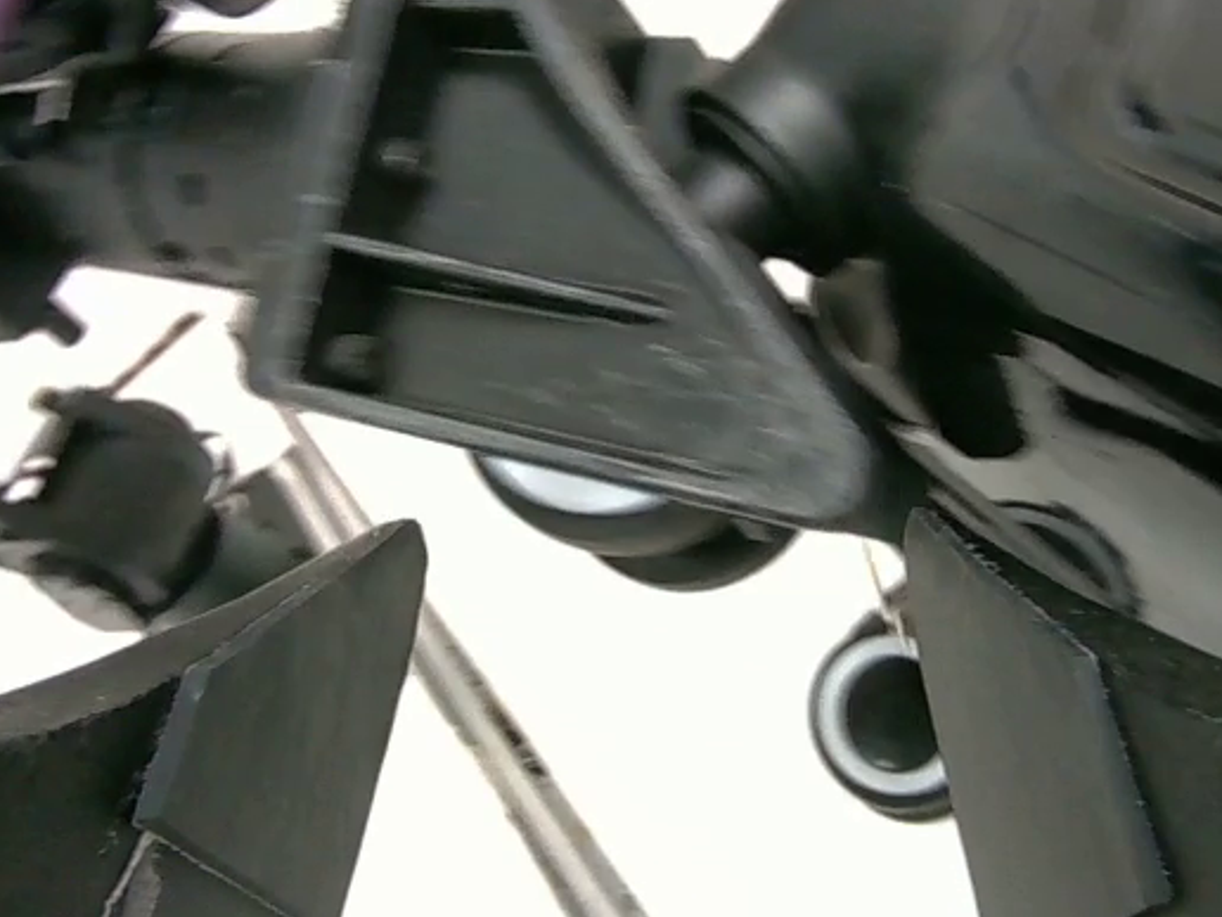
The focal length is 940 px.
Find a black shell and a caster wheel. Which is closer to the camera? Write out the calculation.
Black shell: at (1166, 197), depth ≈ 10.6 cm
Caster wheel: at (882, 721), depth ≈ 31.3 cm
Compare the depths: 10.6 < 31.3
Closer to the camera: black shell
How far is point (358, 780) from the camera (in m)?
0.121
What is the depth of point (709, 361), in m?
0.123
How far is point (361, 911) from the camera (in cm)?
35.6
